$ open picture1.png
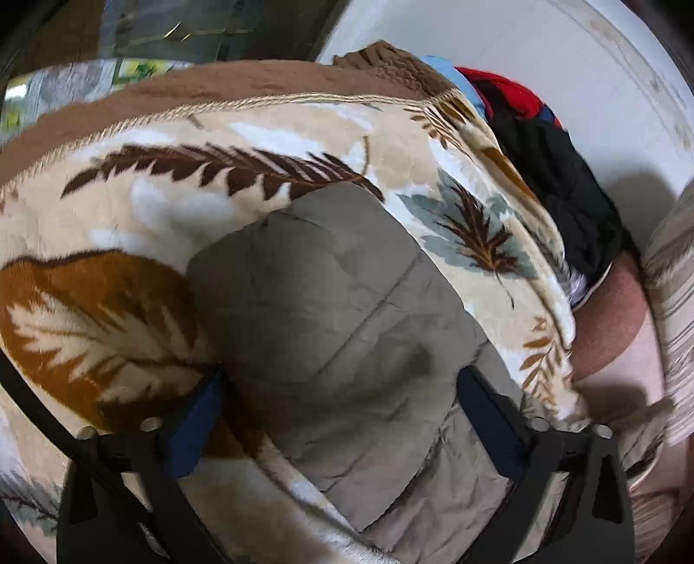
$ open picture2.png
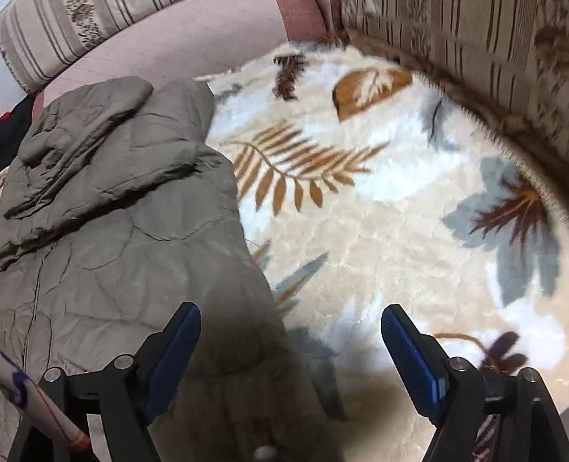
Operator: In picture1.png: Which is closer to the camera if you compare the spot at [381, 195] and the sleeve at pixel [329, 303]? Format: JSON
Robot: {"answer": "sleeve at pixel [329, 303]"}
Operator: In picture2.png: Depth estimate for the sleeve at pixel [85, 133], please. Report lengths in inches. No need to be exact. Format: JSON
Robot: {"answer_in": 10}
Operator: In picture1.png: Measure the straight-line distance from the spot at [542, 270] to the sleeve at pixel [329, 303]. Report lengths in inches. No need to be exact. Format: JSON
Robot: {"answer_in": 11}
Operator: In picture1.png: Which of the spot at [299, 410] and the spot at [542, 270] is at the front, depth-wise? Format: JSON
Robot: {"answer": "spot at [299, 410]"}
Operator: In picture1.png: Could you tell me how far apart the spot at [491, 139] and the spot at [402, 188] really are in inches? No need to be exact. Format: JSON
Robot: {"answer_in": 8}
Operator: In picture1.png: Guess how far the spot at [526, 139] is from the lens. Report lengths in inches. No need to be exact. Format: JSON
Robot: {"answer_in": 12}
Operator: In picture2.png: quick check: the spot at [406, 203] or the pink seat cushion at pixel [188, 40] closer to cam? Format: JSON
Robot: {"answer": "spot at [406, 203]"}
